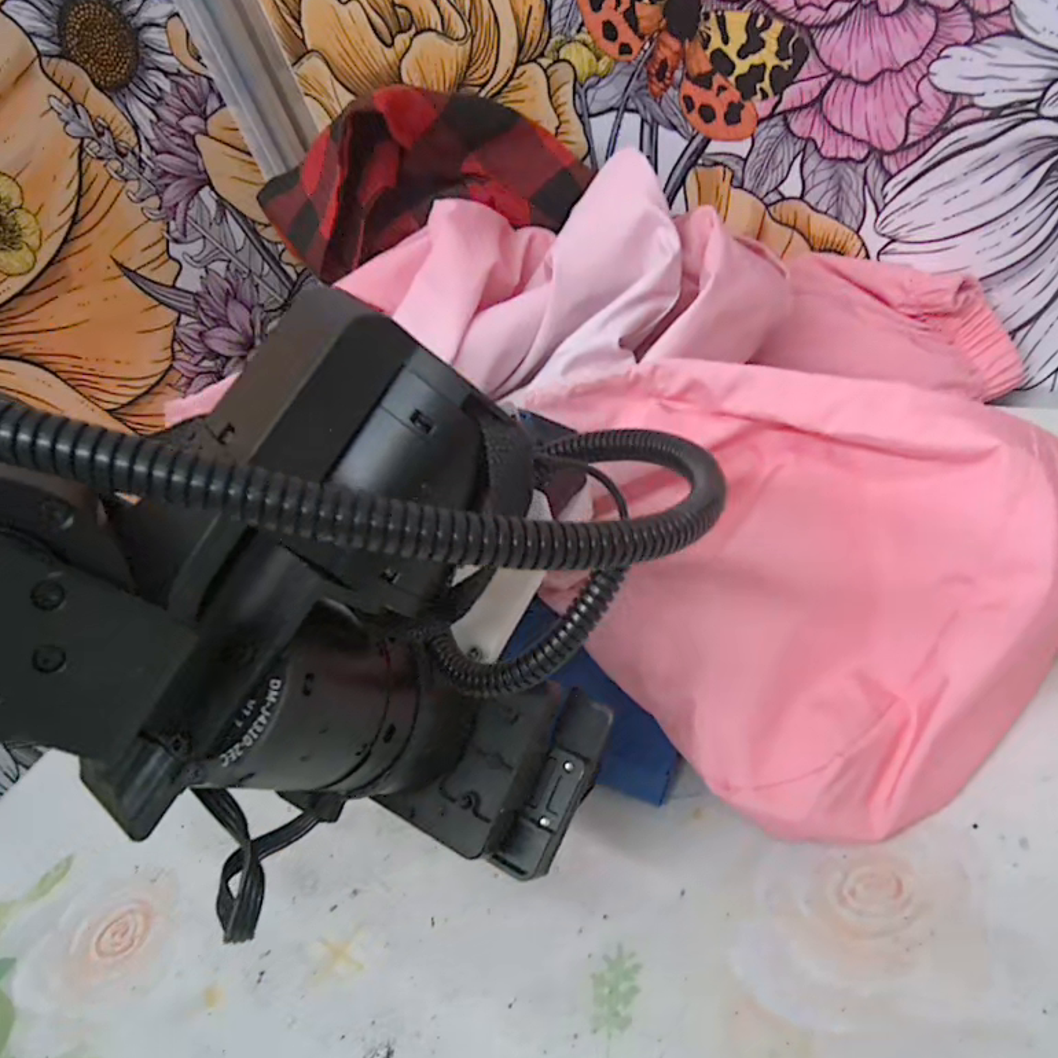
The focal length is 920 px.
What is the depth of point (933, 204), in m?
0.55
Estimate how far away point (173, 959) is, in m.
0.46
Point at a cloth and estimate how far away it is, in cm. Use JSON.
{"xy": [415, 149], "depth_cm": 52.6}
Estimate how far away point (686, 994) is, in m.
0.37
